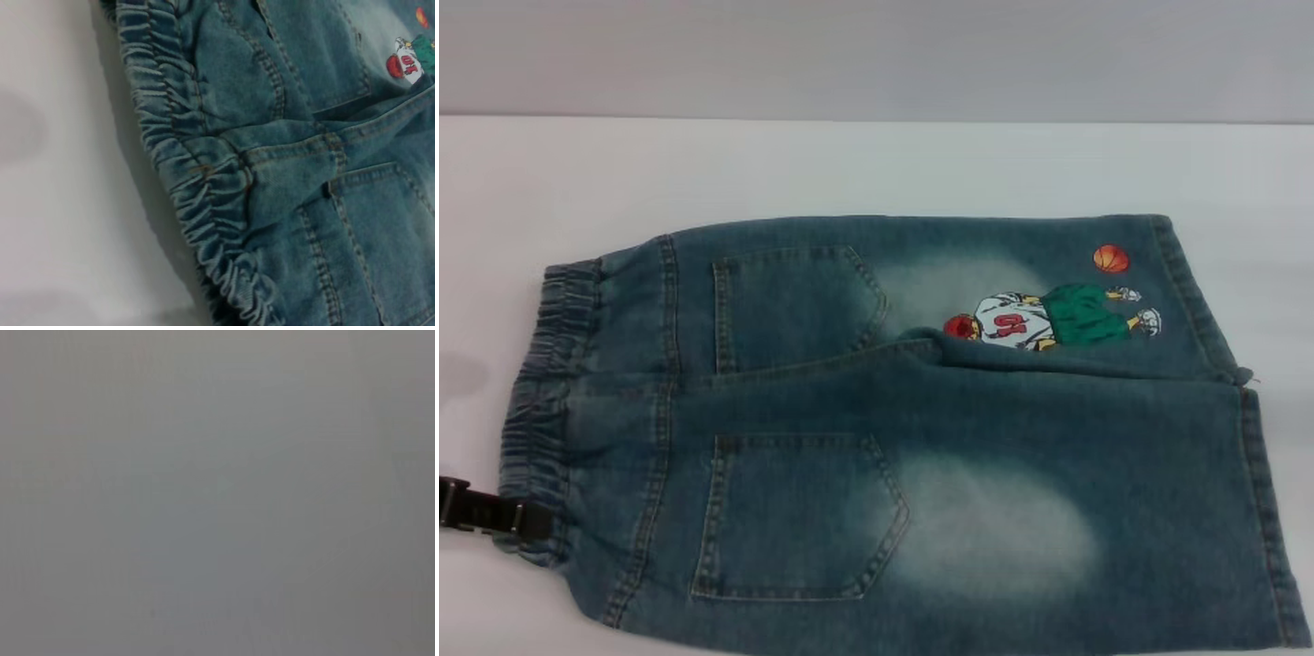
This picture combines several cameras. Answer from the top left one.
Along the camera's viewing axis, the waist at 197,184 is 7.8 inches out.
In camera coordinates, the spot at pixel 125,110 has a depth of 8.6 inches.
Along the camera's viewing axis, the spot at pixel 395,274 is 10.9 inches out.
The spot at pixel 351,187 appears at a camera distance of 11.0 inches.
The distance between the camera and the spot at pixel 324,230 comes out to 9.8 inches.
